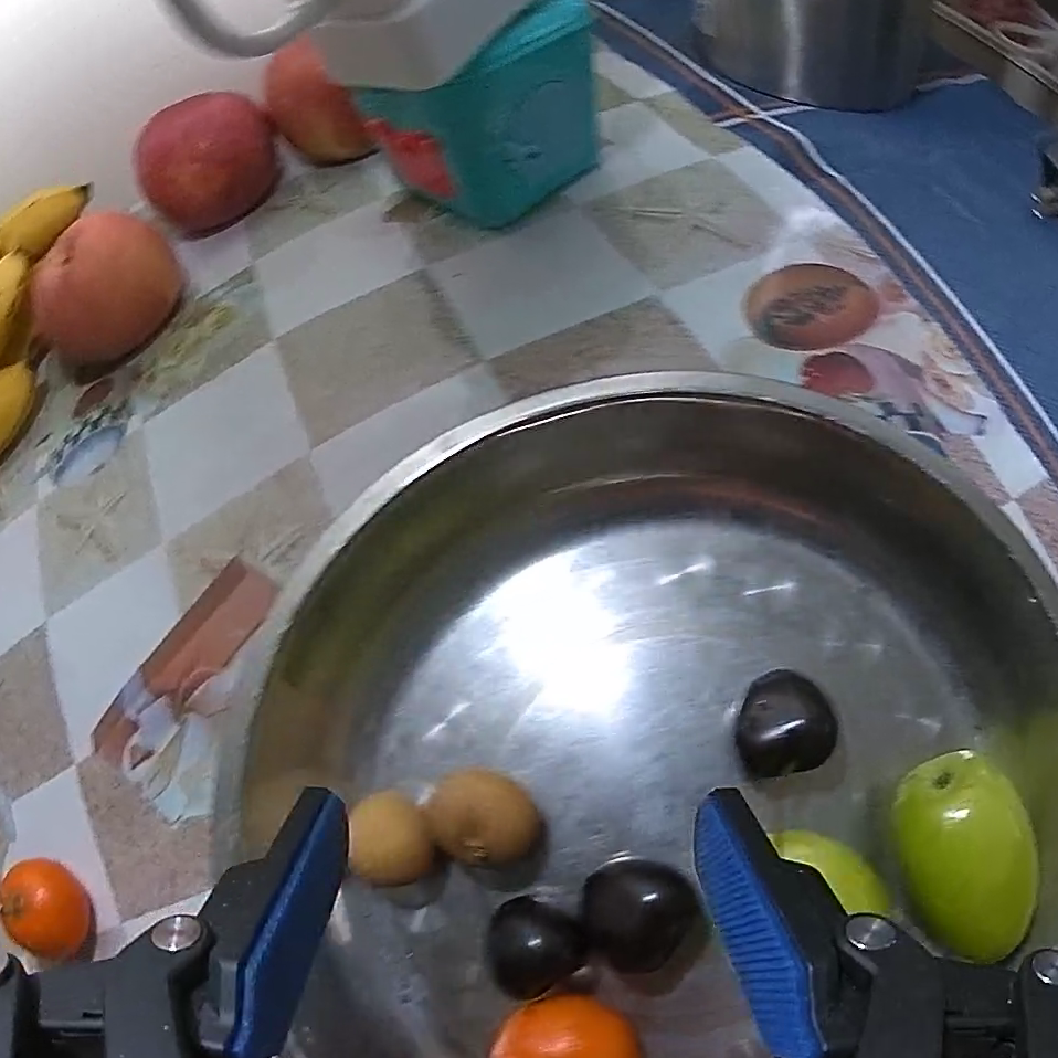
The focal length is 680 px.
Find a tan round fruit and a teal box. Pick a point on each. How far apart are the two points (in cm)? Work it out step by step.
Tan round fruit: pixel (485, 816), depth: about 15.8 cm
Teal box: pixel (485, 144), depth: about 19.3 cm
Gap in the image plane: about 21.4 cm
Depth gap = 19.3 - 15.8 = 3.5 cm
Distance = sqrt(gap in the image plane^2 + depth gap^2) = sqrt(21.4^2 + 3.5^2) = 21.7 cm
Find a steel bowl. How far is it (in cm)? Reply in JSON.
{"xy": [559, 598], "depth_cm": 19.1}
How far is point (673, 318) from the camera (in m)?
0.21
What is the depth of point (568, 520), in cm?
19.0
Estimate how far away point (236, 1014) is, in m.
0.06
